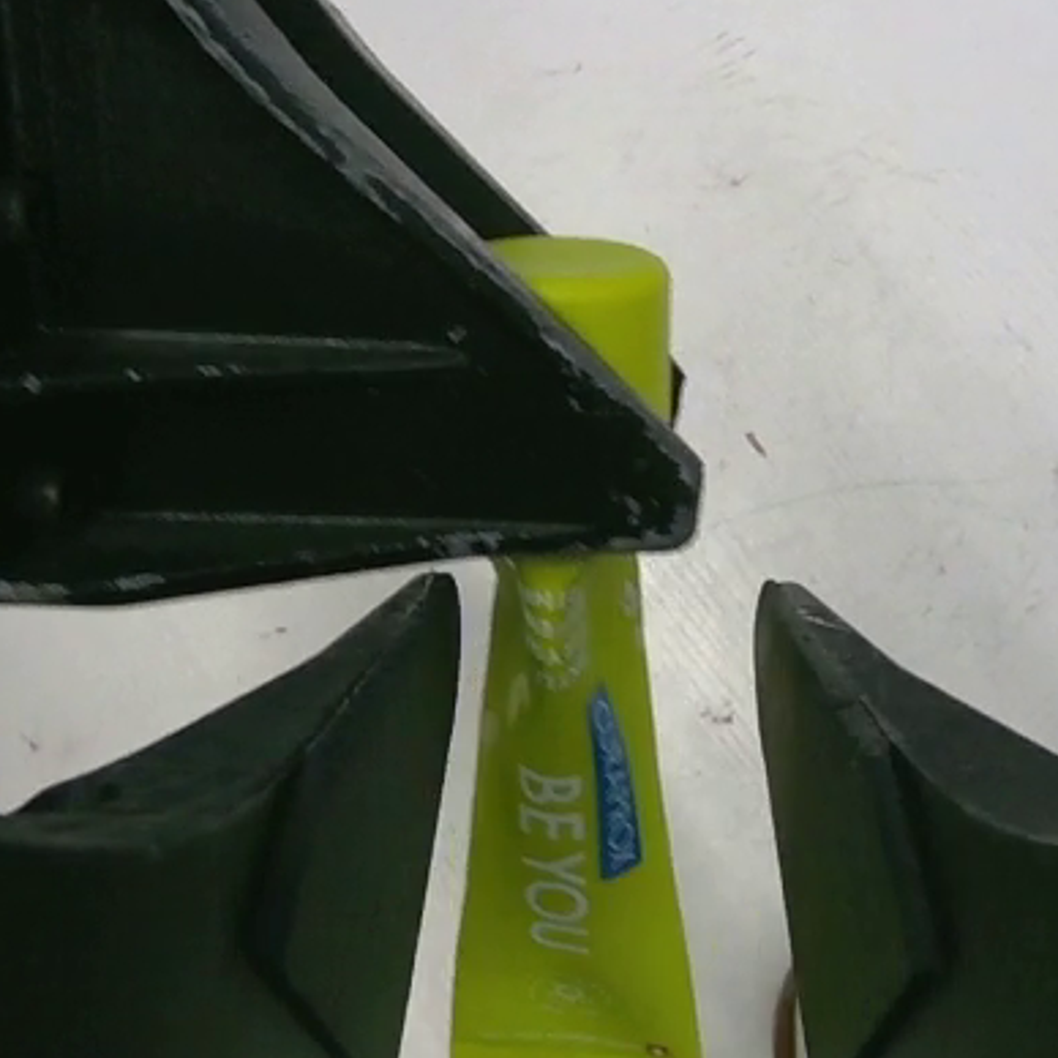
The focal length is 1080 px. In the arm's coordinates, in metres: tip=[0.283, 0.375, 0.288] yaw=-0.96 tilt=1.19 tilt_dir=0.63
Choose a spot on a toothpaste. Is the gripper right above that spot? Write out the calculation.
Toothpaste: pixel (576, 884)
Spot straight below the gripper: (603, 605)
Error right in the image ≈ -0.005 m
Error up in the image ≈ -0.037 m
Image right, in the arm's axes = (cos(yaw), sin(yaw)) = (cos(-0.96), sin(-0.96)) = (0.574, -0.819)
Image up, in the arm's axes = (-sin(yaw), cos(yaw)) = (0.819, 0.574)
Move = error right × image right + error up × image up = -0.005 × (0.574, -0.819) + (-0.037) × (0.819, 0.574) = (-0.033, -0.017) m
New position = tip + move = (0.283, 0.375) + (-0.033, -0.017) = (0.250, 0.358) m
Distance to move = √((-0.033)² + (-0.017)²) = 0.037 m
Lined up (within 0.02 m)? 0.037 ≥ 0.02, so no
